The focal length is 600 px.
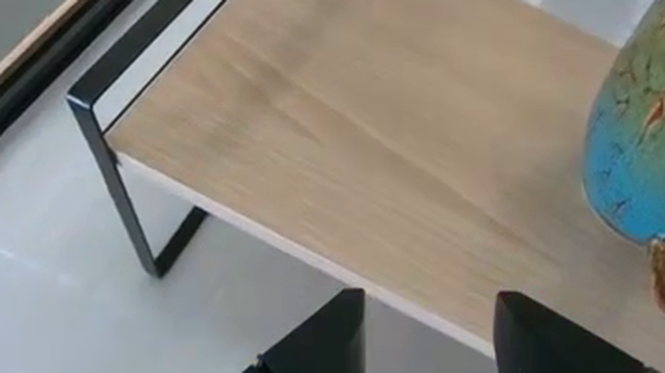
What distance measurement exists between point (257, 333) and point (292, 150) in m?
0.156

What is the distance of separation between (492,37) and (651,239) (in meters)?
0.154

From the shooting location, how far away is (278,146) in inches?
10.79

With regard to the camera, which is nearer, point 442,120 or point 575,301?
point 575,301

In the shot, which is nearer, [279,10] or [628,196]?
[628,196]

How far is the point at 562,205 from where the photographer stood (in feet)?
0.911

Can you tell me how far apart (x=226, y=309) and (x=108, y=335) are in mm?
71

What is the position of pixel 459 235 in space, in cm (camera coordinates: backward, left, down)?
(-26.3, -5.7, 2.2)

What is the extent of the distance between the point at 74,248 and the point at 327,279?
16.4 cm

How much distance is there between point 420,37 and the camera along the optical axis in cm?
31.9

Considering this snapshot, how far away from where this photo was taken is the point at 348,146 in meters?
0.279

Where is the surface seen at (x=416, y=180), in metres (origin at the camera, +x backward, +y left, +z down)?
(-0.275, -0.039, -0.003)

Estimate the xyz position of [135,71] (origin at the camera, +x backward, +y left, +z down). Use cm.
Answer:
(-25.5, 8.1, -4.7)

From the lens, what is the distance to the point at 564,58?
1.069ft

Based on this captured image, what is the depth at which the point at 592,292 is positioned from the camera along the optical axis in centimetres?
25.6

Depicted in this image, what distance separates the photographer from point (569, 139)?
0.298 m

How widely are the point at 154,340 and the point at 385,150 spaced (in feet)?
0.646

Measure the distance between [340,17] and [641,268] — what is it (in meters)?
0.195

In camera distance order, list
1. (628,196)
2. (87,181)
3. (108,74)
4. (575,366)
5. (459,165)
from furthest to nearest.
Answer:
1. (87,181)
2. (459,165)
3. (108,74)
4. (628,196)
5. (575,366)

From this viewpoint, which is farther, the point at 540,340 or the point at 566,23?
the point at 566,23

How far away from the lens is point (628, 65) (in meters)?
0.193

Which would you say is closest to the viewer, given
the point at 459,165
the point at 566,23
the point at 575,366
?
the point at 575,366

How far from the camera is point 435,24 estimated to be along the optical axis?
1.065ft
